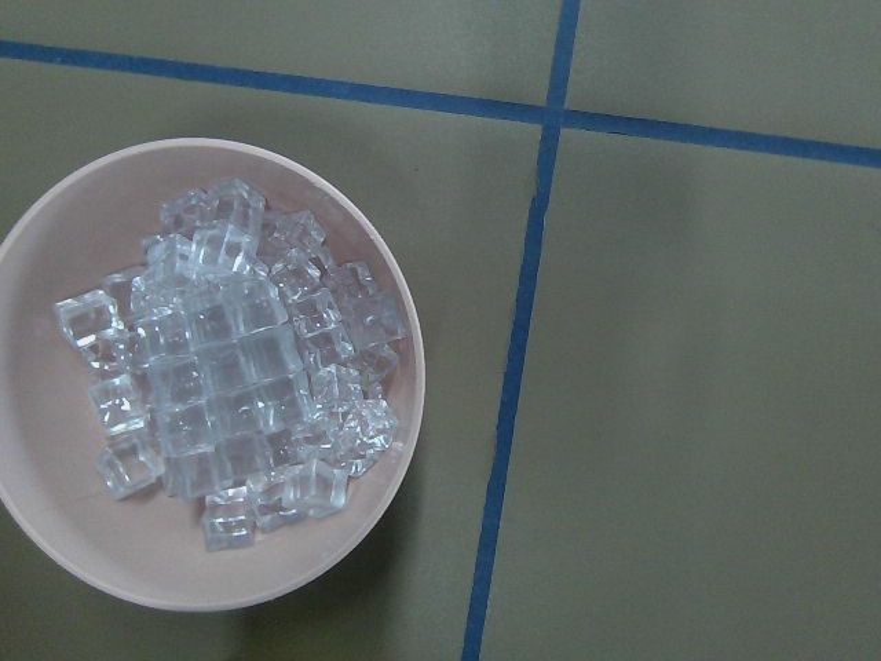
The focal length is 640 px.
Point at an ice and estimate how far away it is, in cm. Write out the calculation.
Position in the image: (227, 519)
Opposite edges: (222, 491), (232, 548)
Span in pixels = √((232 − 222)² + (548 − 491)²) = 58 px
Real span ≈ 2.8 cm
Distance from the camera = focal length × real span / span in pixels = 640 × 2.8 / 58 = 30.9 cm
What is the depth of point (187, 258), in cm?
30.6
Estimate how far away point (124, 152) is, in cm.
27.1
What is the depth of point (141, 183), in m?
0.294
